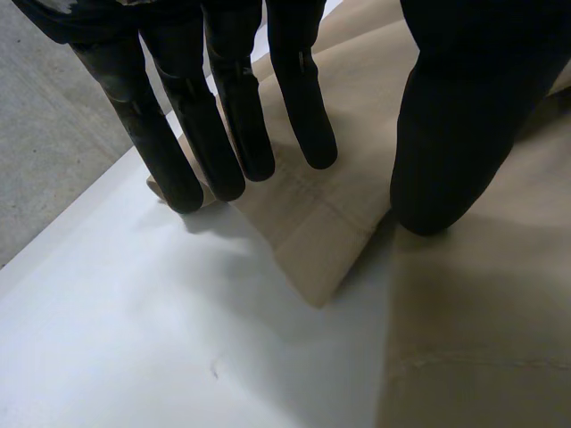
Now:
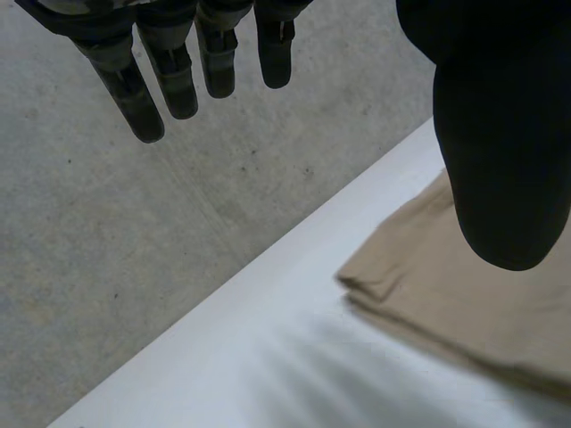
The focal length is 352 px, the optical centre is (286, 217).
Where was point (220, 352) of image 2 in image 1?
[91, 233]
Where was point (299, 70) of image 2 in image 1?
out of view
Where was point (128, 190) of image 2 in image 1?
out of view
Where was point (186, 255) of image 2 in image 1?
[37, 153]
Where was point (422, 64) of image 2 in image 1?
out of view
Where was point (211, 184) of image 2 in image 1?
[51, 62]
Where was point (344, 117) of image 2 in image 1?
out of view
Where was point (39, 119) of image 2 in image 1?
out of view
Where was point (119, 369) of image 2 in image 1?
out of view
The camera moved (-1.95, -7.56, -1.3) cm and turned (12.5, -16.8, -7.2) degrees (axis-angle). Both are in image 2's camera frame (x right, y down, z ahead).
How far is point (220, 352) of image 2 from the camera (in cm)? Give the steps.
Match in image 1: (91, 233)
Lens distortion: small
With the camera's turn undone = (91, 233) rotated by (-12.5, 16.8, 7.2) degrees = (202, 289)
Parallax in y = 289 - 352 = -63 px
Pixels from centre = 289 - 217 = 72 px
Depth = (focal length · move down - pixels from centre · move ahead) / parallax = (352 · (-7.56) - 72 · (-1.3)) / (-63) = (-2661.12 - (-93.6)) / (-63) = -2567.52 / (-63) = 40.8 cm
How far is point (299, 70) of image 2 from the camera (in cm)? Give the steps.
Match in image 1: out of view, so can't triangulate
Depth by eye ≈ 71.8 cm
